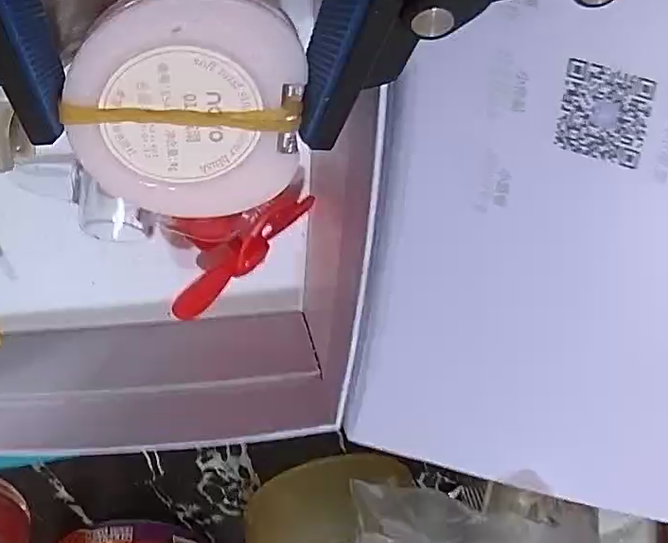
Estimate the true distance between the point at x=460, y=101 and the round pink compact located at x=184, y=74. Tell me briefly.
About 5.5 cm, straight-line.

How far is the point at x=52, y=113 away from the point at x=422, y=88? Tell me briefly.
Around 7.3 cm, point to point.

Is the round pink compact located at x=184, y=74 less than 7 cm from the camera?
No

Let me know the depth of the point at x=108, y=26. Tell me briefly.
Around 9.6 cm.

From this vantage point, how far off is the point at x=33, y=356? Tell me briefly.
The depth is 17.9 cm.

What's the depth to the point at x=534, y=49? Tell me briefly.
Close to 10.1 cm.

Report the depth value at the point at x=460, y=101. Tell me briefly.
11.2 cm or so.

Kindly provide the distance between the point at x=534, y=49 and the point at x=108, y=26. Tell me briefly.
My estimate is 8.0 cm.

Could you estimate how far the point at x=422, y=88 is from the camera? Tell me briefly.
Roughly 11.2 cm.

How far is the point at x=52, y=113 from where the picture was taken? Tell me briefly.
Its depth is about 9.9 cm.

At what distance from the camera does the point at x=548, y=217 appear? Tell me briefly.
11.8 cm or so.

